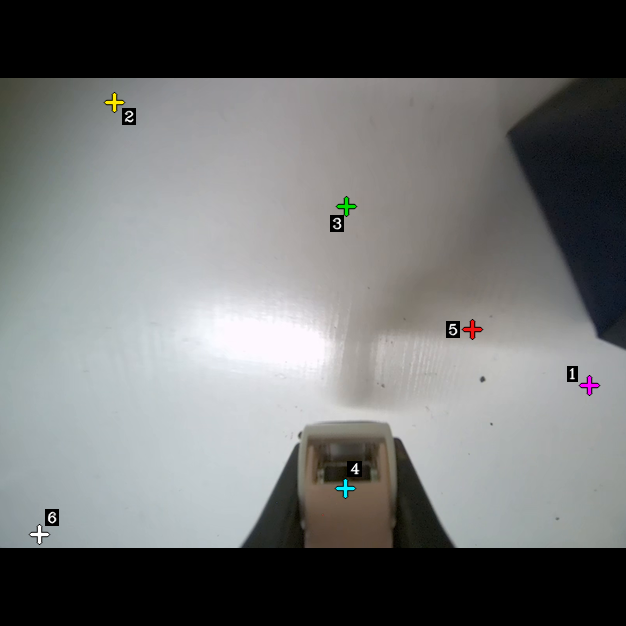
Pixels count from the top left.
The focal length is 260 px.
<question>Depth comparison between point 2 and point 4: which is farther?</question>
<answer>point 2</answer>
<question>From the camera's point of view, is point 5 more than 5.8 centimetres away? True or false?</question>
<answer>true</answer>
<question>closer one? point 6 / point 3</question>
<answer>point 3</answer>
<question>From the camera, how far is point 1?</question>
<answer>13.0 centimetres</answer>
